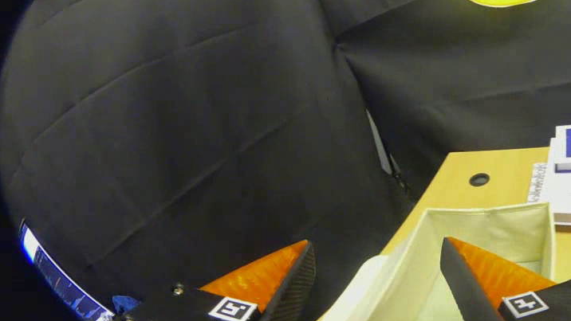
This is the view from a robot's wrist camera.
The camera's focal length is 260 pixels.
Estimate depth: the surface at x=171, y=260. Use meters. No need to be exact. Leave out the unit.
0.63

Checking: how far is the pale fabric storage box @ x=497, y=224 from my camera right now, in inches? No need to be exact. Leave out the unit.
10

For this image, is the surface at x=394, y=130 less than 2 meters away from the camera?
yes

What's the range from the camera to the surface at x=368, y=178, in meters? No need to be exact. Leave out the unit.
0.99

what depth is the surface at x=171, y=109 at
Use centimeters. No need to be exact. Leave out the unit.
64

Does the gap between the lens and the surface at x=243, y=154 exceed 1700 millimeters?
no

